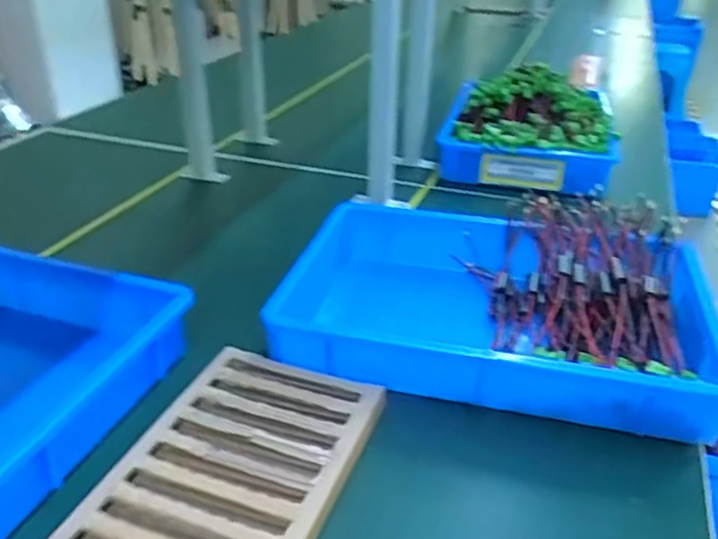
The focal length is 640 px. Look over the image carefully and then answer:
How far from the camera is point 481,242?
0.805 m

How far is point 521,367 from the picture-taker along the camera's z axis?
56.9cm

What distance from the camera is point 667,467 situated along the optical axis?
0.566m

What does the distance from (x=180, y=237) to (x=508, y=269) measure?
22.16 inches

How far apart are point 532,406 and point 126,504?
363 millimetres

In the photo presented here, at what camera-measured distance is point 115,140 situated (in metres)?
1.217

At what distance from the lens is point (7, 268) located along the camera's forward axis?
0.722 m

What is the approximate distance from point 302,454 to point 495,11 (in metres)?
2.098

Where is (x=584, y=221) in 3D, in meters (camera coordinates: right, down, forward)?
(0.274, -0.059, 0.783)

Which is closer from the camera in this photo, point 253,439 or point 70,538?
point 70,538

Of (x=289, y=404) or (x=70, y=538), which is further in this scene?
(x=289, y=404)

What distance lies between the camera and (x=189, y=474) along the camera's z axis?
525mm

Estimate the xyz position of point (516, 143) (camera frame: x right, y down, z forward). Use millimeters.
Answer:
(248, -199, 1016)

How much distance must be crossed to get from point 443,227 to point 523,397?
283 mm

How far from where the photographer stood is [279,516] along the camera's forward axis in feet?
1.614

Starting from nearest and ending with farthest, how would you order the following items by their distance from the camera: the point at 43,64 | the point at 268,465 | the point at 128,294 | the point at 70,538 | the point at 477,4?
1. the point at 70,538
2. the point at 268,465
3. the point at 128,294
4. the point at 477,4
5. the point at 43,64

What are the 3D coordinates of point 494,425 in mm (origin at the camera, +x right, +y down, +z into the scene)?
(129, 149, 613)

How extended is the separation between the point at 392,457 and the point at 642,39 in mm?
2354

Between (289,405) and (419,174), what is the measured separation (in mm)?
656

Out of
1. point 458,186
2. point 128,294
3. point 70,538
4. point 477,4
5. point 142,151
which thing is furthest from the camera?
point 477,4

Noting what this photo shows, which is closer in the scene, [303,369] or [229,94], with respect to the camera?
[303,369]

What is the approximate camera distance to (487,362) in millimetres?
578

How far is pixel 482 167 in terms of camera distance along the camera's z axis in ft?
3.445
